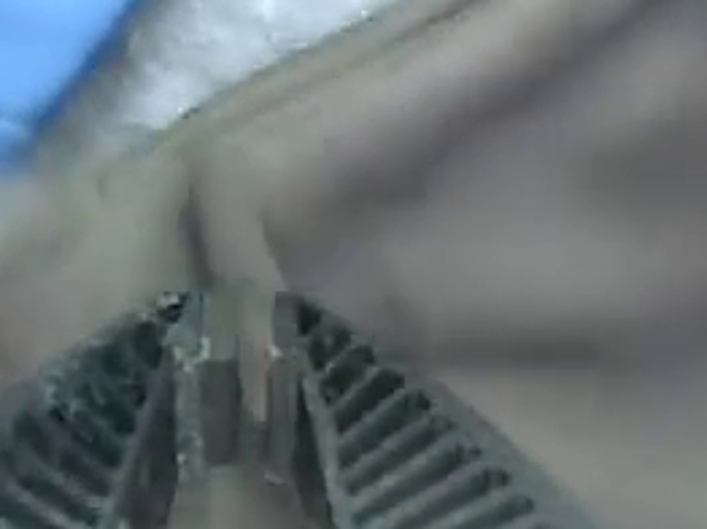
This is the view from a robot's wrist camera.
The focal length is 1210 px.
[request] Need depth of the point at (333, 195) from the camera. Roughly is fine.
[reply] Roughly 5 inches
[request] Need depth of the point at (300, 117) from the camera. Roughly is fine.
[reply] Roughly 5 inches
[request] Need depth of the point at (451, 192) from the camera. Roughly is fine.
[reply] Roughly 5 inches
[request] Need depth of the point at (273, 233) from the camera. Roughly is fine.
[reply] Roughly 5 inches
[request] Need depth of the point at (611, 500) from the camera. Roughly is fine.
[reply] Roughly 6 inches
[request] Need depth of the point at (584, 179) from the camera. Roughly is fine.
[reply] Roughly 5 inches
